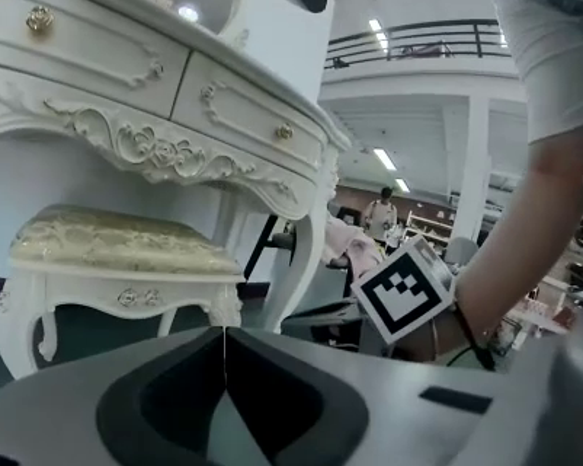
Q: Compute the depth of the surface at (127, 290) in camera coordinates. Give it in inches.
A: 9.1 in.
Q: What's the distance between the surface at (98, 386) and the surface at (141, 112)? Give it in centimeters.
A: 30.9 cm.
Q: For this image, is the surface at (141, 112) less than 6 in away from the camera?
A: No.
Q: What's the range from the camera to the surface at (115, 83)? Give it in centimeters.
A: 18.1 cm.
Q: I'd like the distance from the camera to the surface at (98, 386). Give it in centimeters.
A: 4.4 cm.
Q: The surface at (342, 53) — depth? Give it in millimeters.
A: 2991 mm.
